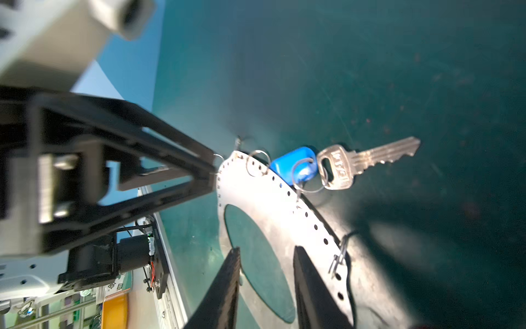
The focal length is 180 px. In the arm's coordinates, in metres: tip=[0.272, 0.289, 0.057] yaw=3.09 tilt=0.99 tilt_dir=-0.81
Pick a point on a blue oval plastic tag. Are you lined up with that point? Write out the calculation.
Blue oval plastic tag: at (296, 166)
Going straight down, the gripper lands at: (312, 237)
Error right in the picture ≈ -0.007 m
Error up in the picture ≈ 0.045 m
Picture right, in the arm's axes = (cos(yaw), sin(yaw)) = (cos(3.09), sin(3.09)) = (-0.999, 0.052)
Picture up, in the arm's axes = (-sin(yaw), cos(yaw)) = (-0.052, -0.999)
Move = error right × picture right + error up × picture up = -0.007 × (-0.999, 0.052) + 0.045 × (-0.052, -0.999) = (0.005, -0.045) m
Target = tip + move = (0.272, 0.289) + (0.005, -0.045) = (0.277, 0.244) m
Distance to move = √(0.005² + (-0.045)²) = 0.045 m
Lined up (within 0.02 m)? 0.045 ≥ 0.02, so no
